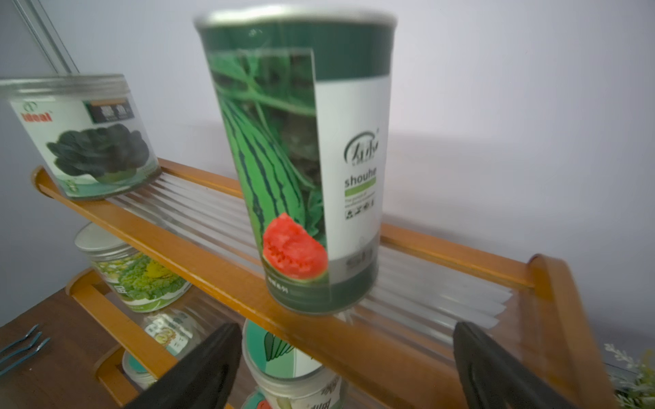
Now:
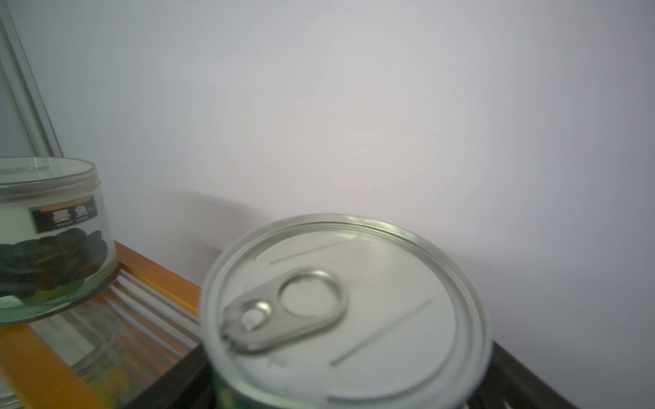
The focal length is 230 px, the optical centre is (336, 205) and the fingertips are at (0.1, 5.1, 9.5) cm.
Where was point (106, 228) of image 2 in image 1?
[144, 131]
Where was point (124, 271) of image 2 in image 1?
[165, 173]
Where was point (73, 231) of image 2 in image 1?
[119, 126]
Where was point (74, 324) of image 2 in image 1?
[140, 203]
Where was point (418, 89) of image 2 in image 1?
out of view
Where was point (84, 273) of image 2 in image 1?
[134, 164]
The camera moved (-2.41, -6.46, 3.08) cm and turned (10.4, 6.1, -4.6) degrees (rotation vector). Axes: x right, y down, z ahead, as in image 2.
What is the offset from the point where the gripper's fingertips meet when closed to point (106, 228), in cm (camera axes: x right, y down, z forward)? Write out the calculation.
Match in image 1: (144, 131)
Lens distortion: small, but non-square pixels can throw off triangulation
Depth: about 19.6 cm
Right of the camera: about -19.8 cm
Down from the camera: about 1.8 cm
Offset = (right, down, depth) - fingertips = (-19.8, 1.8, 19.6) - (0.1, 5.1, 9.5) = (-19.9, -3.3, 10.1) cm
Is that point where the fingertips would close? no
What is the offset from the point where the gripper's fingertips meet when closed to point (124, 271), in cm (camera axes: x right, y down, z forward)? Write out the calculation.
Match in image 1: (165, 173)
Lens distortion: small, but non-square pixels can throw off triangulation
Depth: about 21.8 cm
Right of the camera: about -20.3 cm
Down from the camera: about 5.8 cm
Offset = (right, down, depth) - fingertips = (-20.3, 5.8, 21.8) - (0.1, 5.1, 9.5) = (-20.4, 0.7, 12.3) cm
Is that point where the fingertips would close? no
